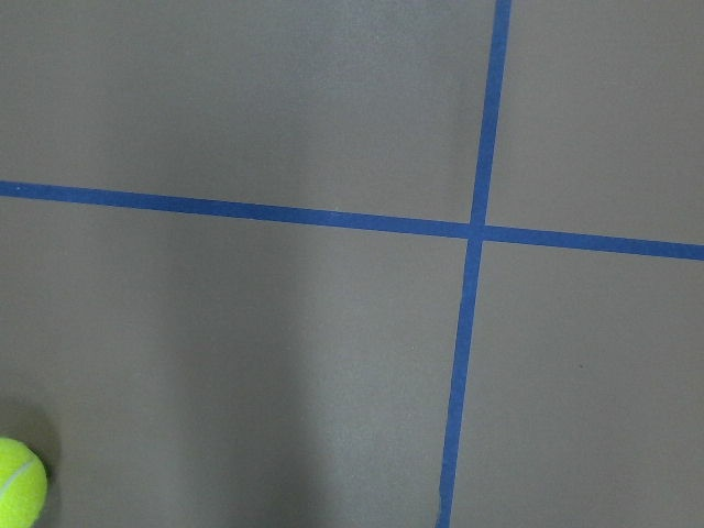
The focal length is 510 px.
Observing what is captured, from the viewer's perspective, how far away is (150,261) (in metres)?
0.34

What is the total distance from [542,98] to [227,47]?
0.21m

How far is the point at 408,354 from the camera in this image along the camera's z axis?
0.34 meters

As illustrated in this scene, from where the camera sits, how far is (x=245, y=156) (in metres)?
0.33

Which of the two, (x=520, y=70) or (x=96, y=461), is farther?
(x=96, y=461)

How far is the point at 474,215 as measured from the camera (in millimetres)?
335

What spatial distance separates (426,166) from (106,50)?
0.22 m

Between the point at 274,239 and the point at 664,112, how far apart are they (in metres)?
0.27

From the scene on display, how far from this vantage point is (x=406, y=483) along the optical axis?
13.80 inches

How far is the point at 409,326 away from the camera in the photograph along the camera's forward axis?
1.120 feet

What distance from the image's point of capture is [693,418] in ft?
1.14

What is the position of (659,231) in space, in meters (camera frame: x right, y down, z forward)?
(0.204, -0.020, 0.336)

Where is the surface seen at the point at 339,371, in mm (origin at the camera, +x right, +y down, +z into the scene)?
(-9, 74, 344)

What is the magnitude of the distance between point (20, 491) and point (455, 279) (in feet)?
0.99

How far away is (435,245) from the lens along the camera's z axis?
0.34m

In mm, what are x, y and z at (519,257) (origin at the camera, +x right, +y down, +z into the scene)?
(111, -3, 337)

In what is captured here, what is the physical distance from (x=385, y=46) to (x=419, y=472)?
285mm

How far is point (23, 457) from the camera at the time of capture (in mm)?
321

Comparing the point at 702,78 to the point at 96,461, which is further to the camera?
the point at 96,461

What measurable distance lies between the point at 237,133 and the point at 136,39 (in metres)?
0.09

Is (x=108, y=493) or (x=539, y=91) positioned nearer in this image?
(x=539, y=91)
